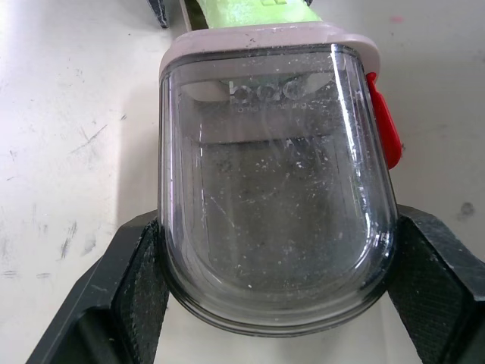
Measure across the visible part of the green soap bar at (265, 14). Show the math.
Actual size: about 4.1 cm
Endpoints: (204, 14), (315, 14)
Size in pixels = 315 - 204 = 111 px
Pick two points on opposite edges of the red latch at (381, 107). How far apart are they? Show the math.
Actual size: about 3.0 cm
Endpoints: (372, 73), (397, 164)
Size in pixels = sqrt((397 - 372)^2 + (164 - 73)^2) = 94 px
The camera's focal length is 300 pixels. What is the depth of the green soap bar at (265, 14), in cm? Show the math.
Distance from the camera = focal length * actual size / size in pixels = 300 * 4.1 / 111 = 11.1 cm
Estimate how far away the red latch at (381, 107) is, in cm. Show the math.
Distance from the camera = focal length * actual size / size in pixels = 300 * 3.0 / 94 = 9.6 cm
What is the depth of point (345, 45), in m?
0.088
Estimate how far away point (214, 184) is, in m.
0.080
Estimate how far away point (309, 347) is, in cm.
8.5
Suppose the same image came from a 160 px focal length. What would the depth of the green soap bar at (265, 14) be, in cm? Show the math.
Distance from the camera = focal length * actual size / size in pixels = 160 * 4.1 / 111 = 5.9 cm
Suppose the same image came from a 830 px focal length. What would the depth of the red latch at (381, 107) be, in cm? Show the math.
Distance from the camera = focal length * actual size / size in pixels = 830 * 3.0 / 94 = 26.5 cm
